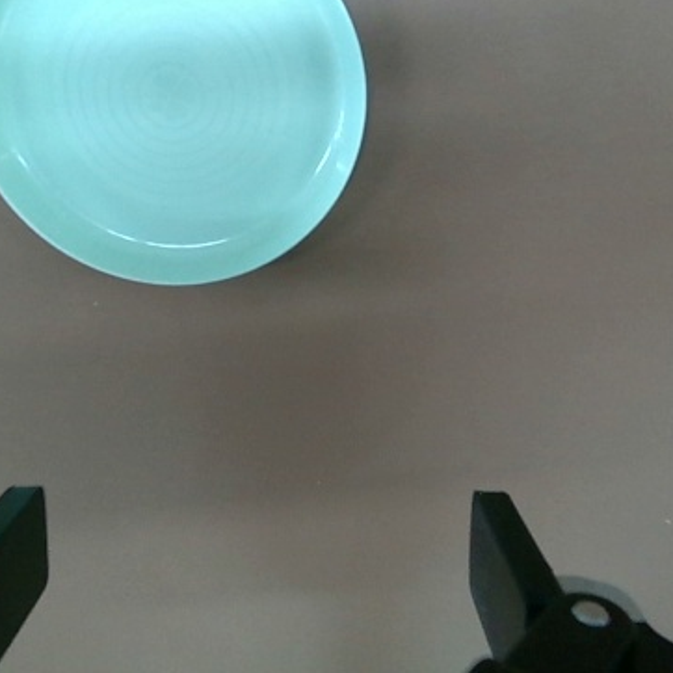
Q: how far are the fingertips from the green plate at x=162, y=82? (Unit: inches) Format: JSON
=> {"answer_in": 9.1}
